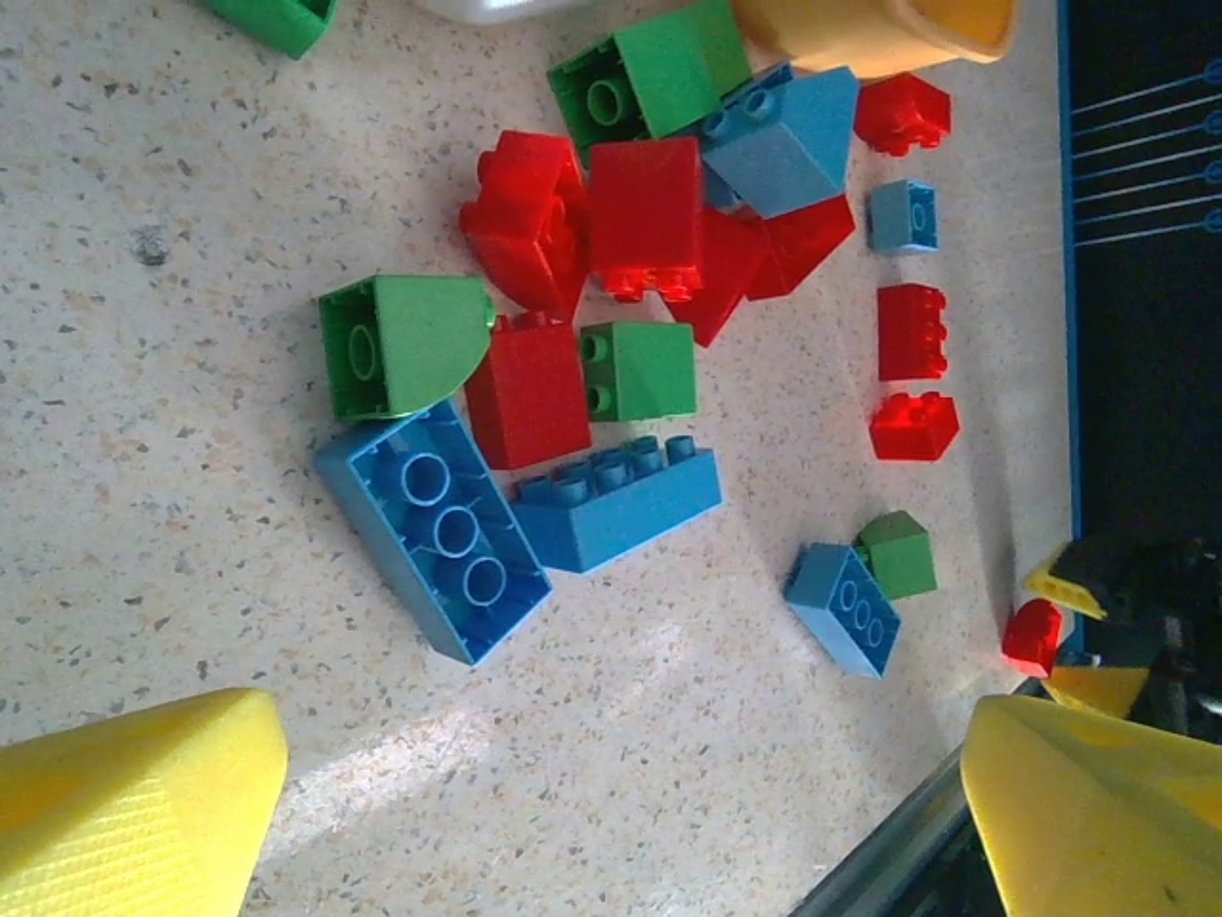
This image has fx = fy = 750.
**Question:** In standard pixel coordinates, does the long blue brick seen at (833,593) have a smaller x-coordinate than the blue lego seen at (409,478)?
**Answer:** no

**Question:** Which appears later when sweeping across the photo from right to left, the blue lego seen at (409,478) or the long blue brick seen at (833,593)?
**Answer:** the blue lego

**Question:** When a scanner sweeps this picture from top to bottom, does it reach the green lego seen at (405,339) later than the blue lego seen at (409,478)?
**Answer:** no

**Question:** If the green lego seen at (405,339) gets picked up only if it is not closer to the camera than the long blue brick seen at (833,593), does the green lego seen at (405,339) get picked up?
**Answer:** no

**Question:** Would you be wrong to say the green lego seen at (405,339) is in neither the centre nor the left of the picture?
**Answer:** yes

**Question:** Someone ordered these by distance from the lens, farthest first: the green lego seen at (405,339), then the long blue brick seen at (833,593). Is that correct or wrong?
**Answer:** wrong

